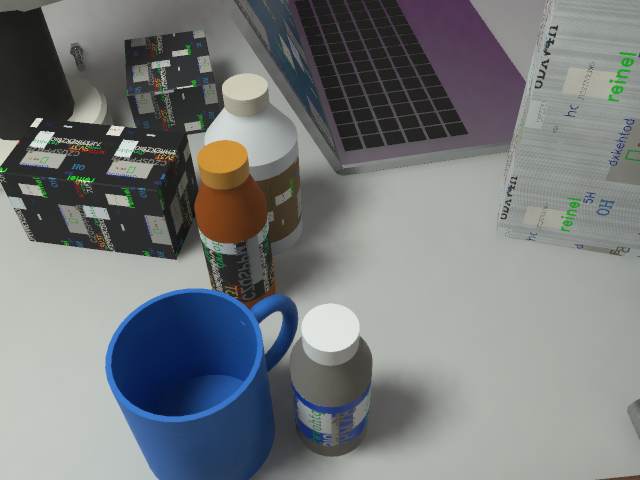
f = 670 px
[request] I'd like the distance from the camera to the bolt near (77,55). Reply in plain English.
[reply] That's 69 centimetres.
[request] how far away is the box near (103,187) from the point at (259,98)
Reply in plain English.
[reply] It comes to 13 centimetres.
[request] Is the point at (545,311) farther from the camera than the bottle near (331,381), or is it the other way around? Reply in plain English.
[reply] The point at (545,311), I'd say.
